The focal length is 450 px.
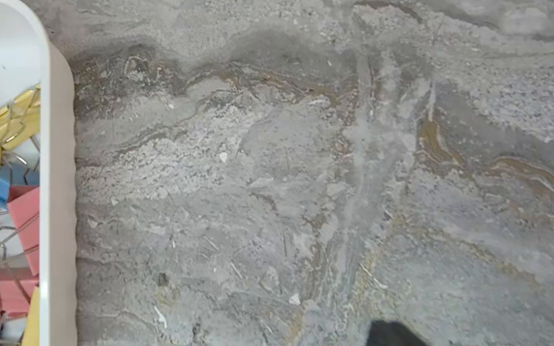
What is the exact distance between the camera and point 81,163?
0.946 feet

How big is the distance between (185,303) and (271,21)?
175mm

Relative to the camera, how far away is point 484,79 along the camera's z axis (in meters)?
0.299

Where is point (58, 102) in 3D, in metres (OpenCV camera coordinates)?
(-0.126, -0.036, 0.240)

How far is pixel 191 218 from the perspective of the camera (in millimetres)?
289

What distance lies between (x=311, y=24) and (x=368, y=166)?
0.089 m

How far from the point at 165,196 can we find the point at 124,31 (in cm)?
11.1

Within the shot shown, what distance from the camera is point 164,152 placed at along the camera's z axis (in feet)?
0.952

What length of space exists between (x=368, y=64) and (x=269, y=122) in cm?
7.0

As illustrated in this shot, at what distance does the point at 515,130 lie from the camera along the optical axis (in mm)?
298

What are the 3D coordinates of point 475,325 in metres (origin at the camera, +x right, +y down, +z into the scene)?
(0.099, 0.072, 0.292)

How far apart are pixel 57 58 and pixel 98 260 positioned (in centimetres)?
12.4

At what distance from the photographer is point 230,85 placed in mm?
293

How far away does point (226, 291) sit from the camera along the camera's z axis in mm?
288

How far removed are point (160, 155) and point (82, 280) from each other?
9.0 cm

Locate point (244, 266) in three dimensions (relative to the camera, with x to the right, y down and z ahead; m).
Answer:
(-0.023, 0.051, 0.289)

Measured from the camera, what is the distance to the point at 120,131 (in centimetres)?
29.0

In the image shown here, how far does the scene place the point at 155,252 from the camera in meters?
0.287

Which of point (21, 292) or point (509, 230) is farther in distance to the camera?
point (509, 230)
